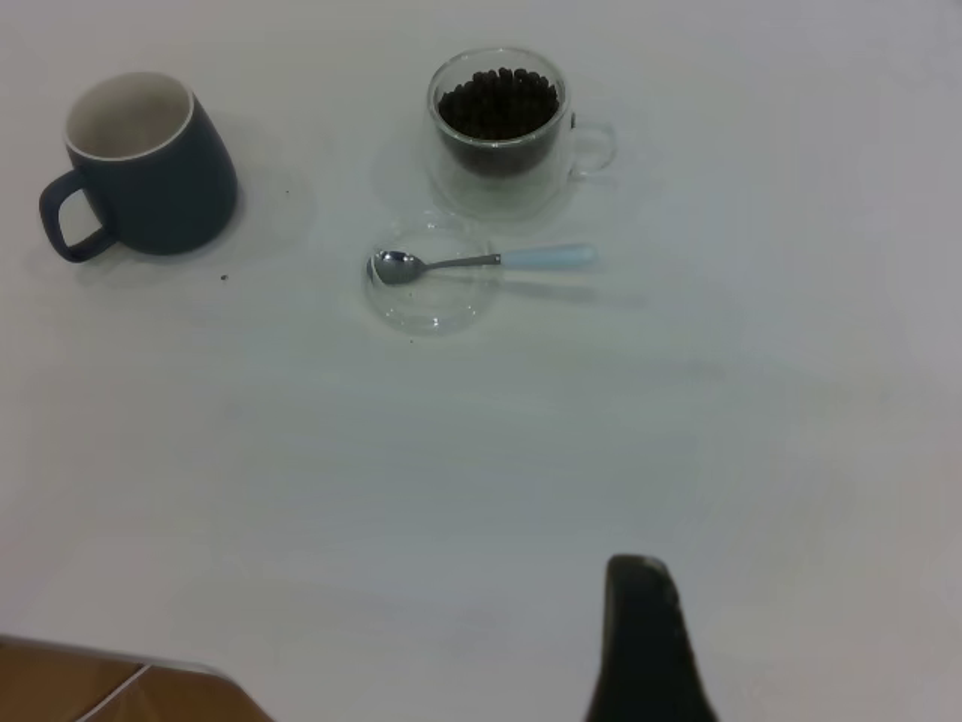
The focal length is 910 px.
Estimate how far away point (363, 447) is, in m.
0.523
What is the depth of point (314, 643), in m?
0.467
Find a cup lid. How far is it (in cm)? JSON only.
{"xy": [427, 307], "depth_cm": 57.1}
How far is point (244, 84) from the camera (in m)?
0.684
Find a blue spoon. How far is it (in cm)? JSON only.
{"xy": [483, 262], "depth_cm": 58.6}
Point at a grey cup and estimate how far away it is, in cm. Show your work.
Pixel: (149, 190)
Endpoints: (129, 74), (143, 253)
Span in the image = sqrt((143 - 129)^2 + (253 - 74)^2) = 180 px
Actual span: about 10.9 cm
Distance = focal length * actual span / span in the image = 910 * 10.9 / 180 = 55.1 cm
